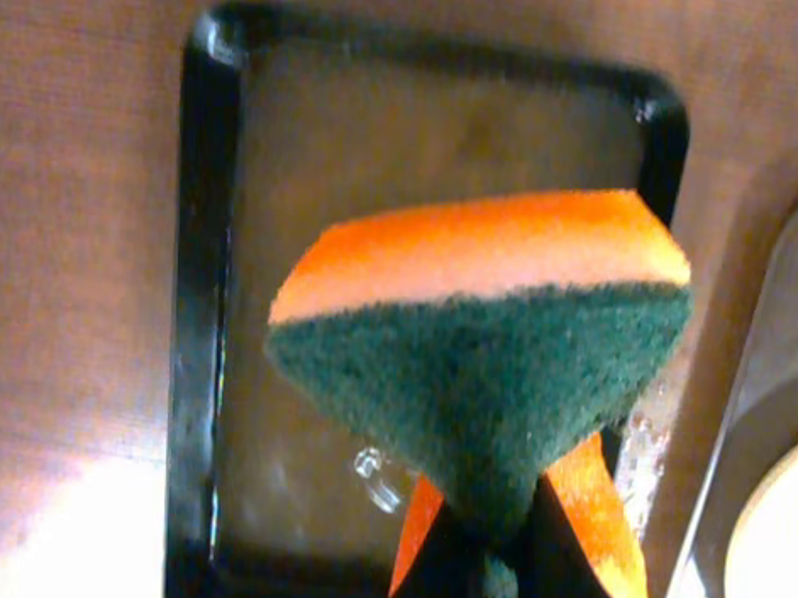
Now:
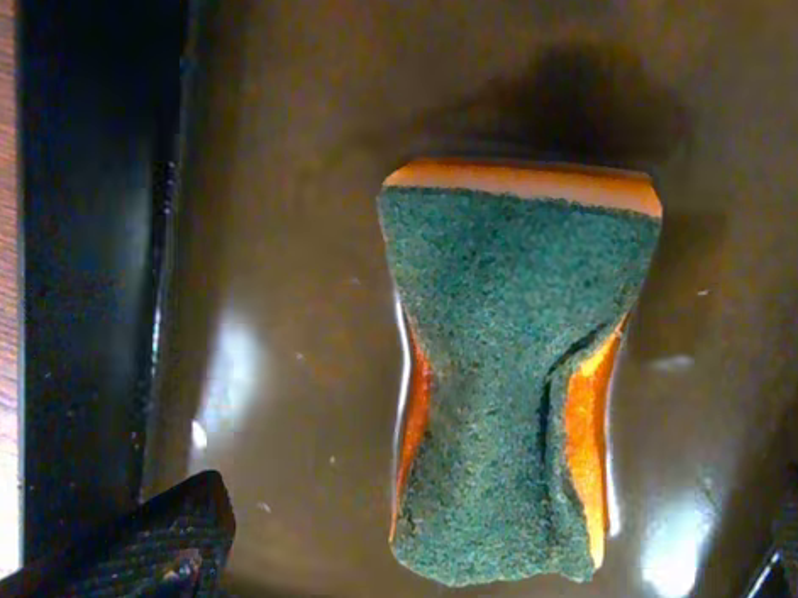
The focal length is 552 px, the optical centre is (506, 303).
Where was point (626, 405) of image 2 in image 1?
hidden
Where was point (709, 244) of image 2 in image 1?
hidden
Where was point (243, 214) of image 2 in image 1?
[257, 300]
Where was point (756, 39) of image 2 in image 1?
[508, 170]
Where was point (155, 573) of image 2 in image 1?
on the gripper
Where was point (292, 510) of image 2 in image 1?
[306, 480]
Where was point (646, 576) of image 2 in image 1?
hidden
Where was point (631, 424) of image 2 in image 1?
hidden
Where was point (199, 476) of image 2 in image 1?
on the gripper
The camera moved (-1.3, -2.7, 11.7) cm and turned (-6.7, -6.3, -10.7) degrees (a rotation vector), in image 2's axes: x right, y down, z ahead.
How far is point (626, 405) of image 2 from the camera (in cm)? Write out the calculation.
Match in image 1: hidden, so can't triangulate
Depth by eye ≈ 14.5 cm
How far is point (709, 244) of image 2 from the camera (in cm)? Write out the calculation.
Match in image 1: hidden, so can't triangulate
Depth by eye ≈ 13.0 cm
